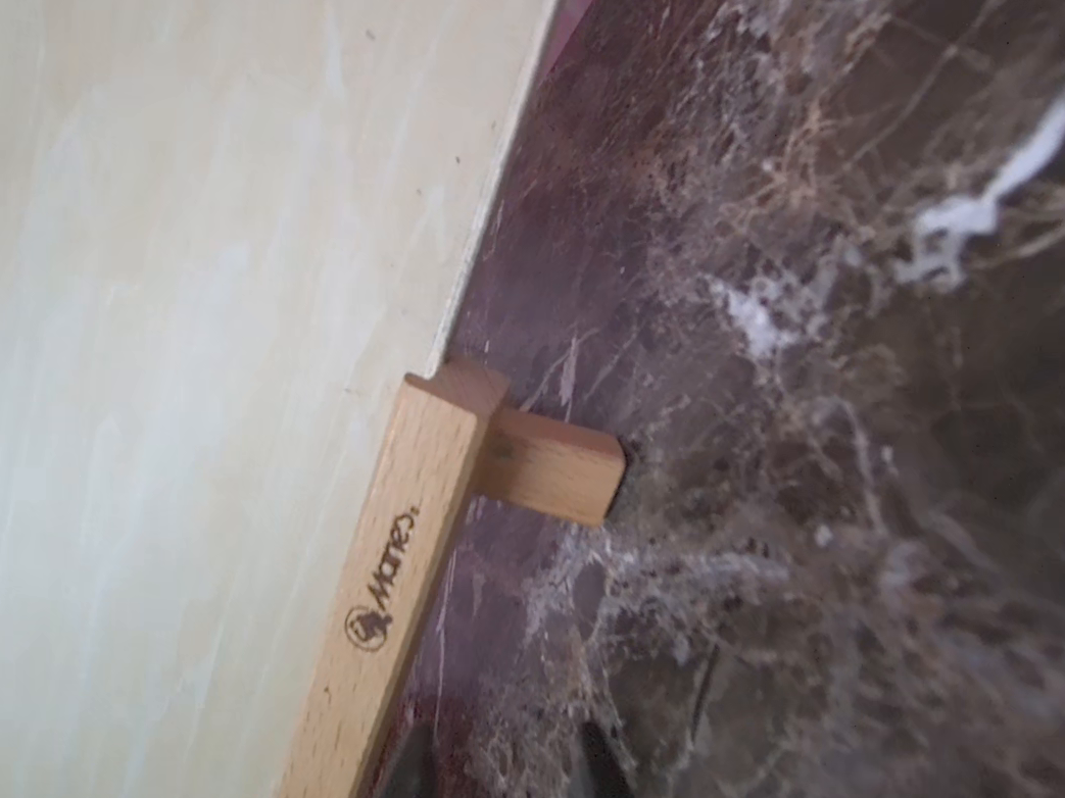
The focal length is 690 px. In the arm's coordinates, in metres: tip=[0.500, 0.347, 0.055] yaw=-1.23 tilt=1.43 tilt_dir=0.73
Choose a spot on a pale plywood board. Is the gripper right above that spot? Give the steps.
Pale plywood board: at (37, 8)
Where the gripper would land: (775, 717)
Gap right in the picture ≈ 0.016 m (as if seen from straight overhead; perspective puts the point's pixel left of the landing spot)
Gap up in the picture ≈ 0.086 m
Picture right, in the arm's axes = (cos(yaw), sin(yaw)) = (cos(-1.23), sin(-1.23)) = (0.334, -0.942)
Picture up, in the arm's axes = (-sin(yaw), cos(yaw)) = (0.942, 0.334)
Move = gap right × picture right + gap up × picture up = 0.016 × (0.334, -0.942) + 0.086 × (0.942, 0.334) = (0.086, 0.014) m
Goal = tip + move = (0.500, 0.347) + (0.086, 0.014) = (0.586, 0.361) m
Length of the move = √(0.086² + 0.014²) = 0.087 m
Lined up (within 0.02 m)? 0.087 ≥ 0.02, so no
